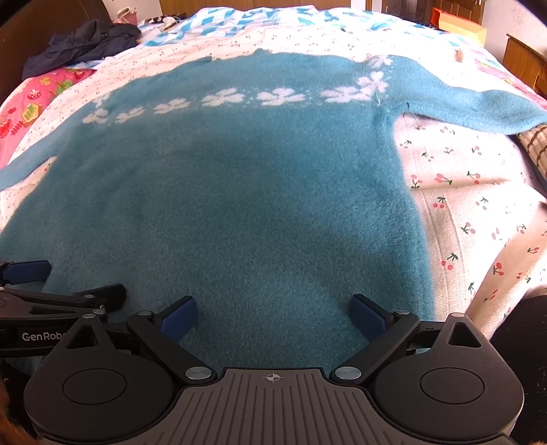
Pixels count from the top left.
distance camera the point at (x=209, y=314) Answer: roughly 0.144 m
At which pixel can you see the white cherry-print quilt, and how far away, in m? Answer: (x=478, y=212), 0.152 m
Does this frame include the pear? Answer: no
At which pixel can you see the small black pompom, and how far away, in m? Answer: no small black pompom in view
